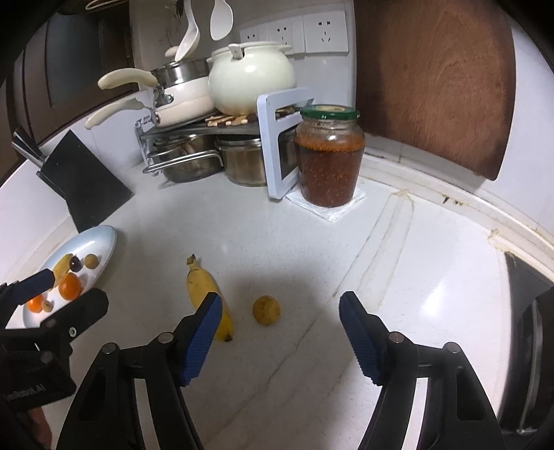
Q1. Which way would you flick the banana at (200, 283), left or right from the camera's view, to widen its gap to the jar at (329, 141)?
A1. left

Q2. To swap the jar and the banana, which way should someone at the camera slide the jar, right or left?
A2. left

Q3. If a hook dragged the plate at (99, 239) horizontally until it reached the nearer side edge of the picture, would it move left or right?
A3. left

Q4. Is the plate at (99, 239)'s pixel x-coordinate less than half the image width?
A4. yes

